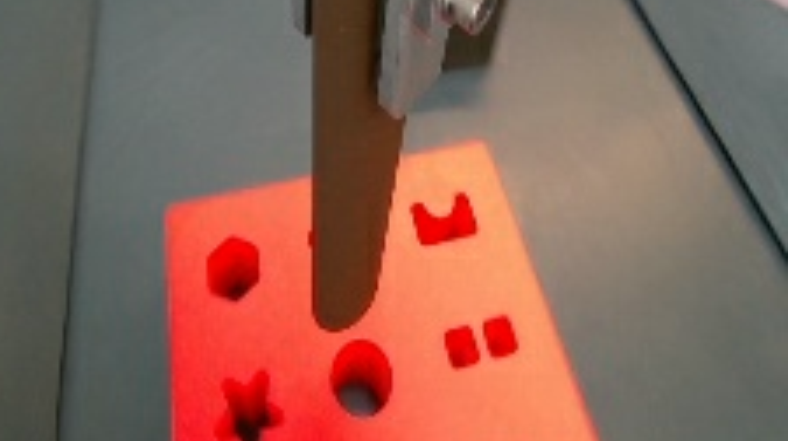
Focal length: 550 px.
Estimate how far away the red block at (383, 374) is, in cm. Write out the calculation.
True size ≈ 22.8 cm
Opposite edges: (173, 382), (569, 368)
Size in pixels = √((569 − 173)² + (382 − 368)²) = 396 px
Depth = focal length × true size ÷ size in pixels = 550 × 22.8 ÷ 396 = 31.7 cm
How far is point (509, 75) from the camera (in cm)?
49.7
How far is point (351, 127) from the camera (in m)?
0.153
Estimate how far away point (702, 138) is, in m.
0.467
